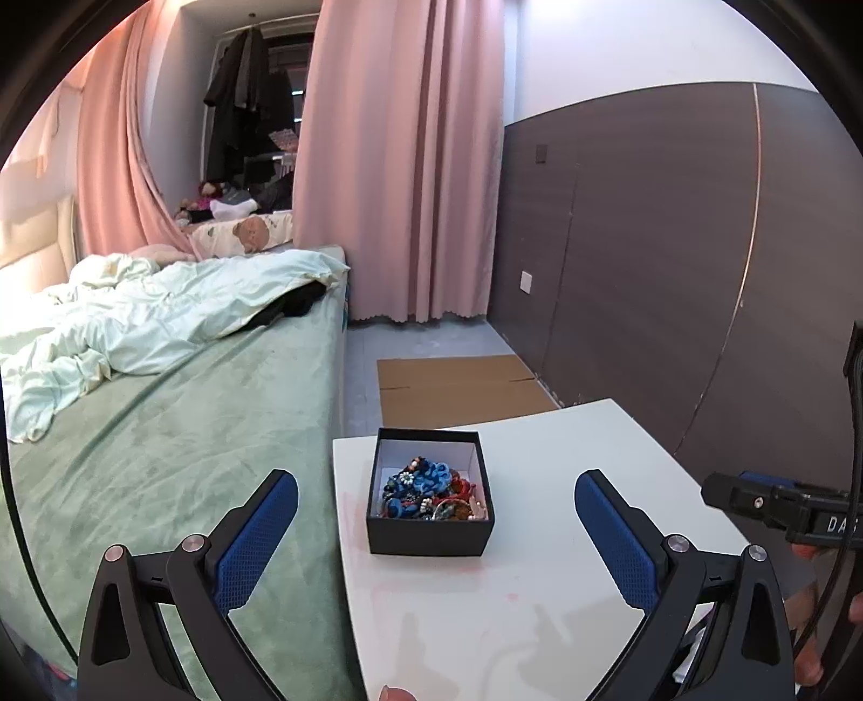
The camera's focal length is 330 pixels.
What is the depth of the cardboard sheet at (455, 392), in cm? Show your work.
Real size ≈ 67.1 cm
Edges: (380, 395), (543, 389)
Apparent size = √((543 - 380)² + (395 - 389)²) = 163 px
Distance from the camera = focal length × real size / apparent size = 330 × 67.1 / 163 = 135.8 cm
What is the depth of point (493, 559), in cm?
27.0
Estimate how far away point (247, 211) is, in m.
1.441
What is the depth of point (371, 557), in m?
0.263
